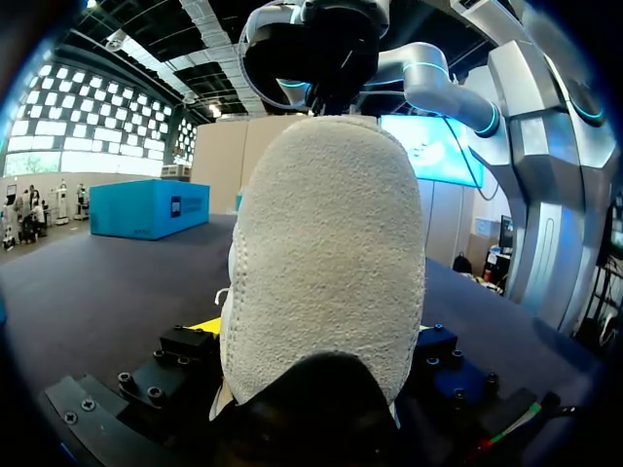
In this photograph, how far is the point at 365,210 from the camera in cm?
5.2

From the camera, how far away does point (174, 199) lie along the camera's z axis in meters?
0.453

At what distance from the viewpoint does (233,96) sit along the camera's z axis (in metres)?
4.779

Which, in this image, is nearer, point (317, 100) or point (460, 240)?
point (317, 100)

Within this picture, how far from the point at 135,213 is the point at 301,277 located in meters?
0.518

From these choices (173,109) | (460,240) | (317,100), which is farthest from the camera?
(173,109)

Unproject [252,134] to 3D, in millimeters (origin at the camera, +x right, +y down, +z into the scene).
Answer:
(-703, -1265, 2227)

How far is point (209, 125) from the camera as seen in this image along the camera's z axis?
2236mm

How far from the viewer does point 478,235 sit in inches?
81.74

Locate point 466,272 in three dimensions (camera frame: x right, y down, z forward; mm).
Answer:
(1874, 417, 1918)

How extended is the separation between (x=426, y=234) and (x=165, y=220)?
258.4 cm

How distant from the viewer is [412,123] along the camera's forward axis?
158.4 cm

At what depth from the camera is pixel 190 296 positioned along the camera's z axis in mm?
187

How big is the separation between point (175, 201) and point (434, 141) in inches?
77.12

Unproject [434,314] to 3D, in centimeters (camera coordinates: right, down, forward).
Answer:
(13.7, 8.4, 18.5)

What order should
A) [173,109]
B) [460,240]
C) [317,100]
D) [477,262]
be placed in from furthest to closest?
[173,109], [460,240], [477,262], [317,100]

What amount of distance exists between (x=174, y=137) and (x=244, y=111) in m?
2.335

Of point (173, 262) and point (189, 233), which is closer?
point (173, 262)

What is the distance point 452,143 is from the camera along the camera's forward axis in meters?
1.353

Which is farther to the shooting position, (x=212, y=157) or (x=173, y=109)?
(x=173, y=109)

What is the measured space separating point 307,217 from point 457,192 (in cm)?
285.0

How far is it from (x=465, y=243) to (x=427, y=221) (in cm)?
76.2

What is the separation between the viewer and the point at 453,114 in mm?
353
